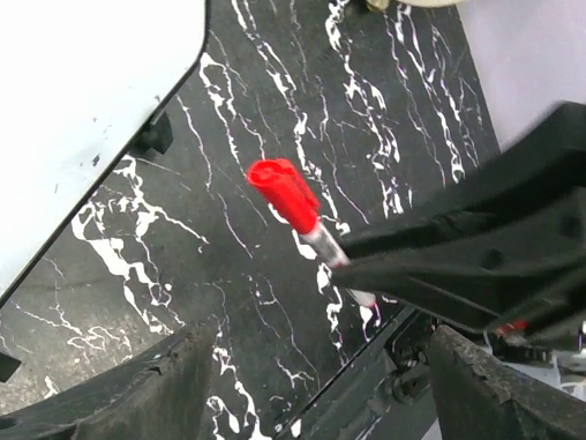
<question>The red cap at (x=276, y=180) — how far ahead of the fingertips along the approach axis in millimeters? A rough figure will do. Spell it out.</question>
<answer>fifty-five millimetres</answer>
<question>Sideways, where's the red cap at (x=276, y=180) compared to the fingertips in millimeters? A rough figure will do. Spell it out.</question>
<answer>fifteen millimetres to the left</answer>
